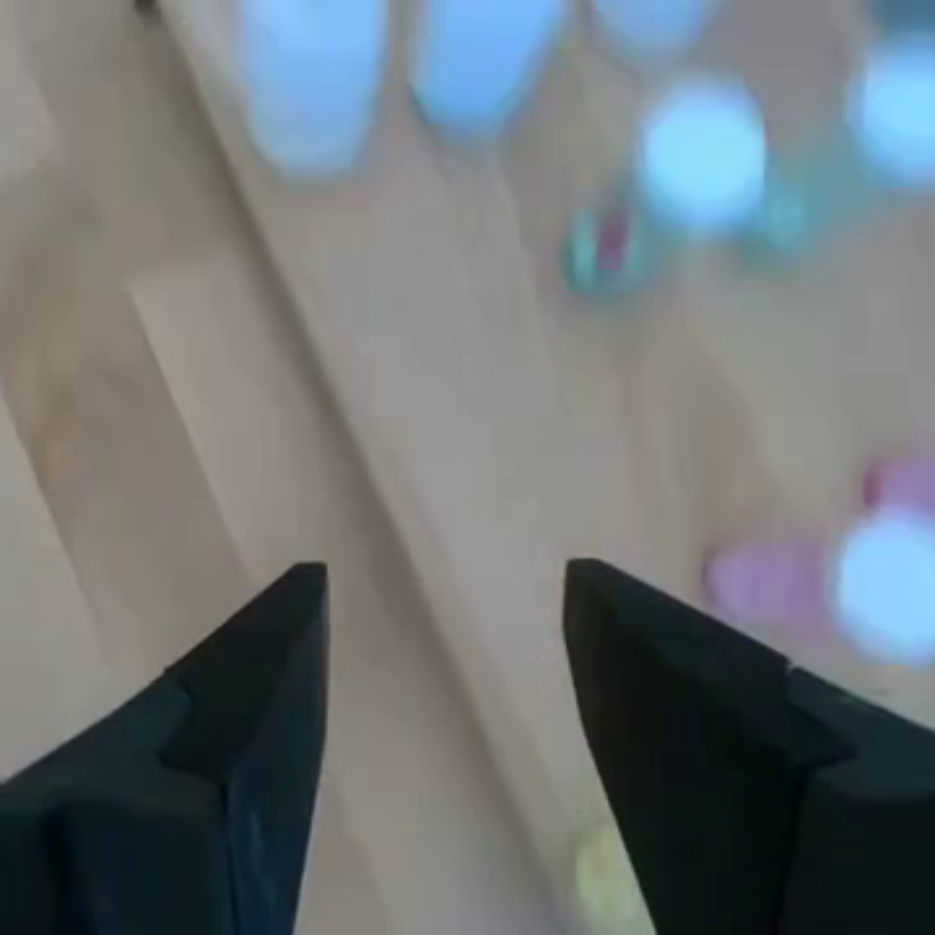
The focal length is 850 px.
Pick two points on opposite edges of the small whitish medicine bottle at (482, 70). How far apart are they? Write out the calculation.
Actual span ≈ 3.3 cm
Endpoints: (414, 70), (541, 70)
Span in the image = 541 - 414 = 127 px
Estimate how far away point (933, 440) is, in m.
0.234
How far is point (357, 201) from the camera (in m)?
0.229
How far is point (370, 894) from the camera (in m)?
0.250
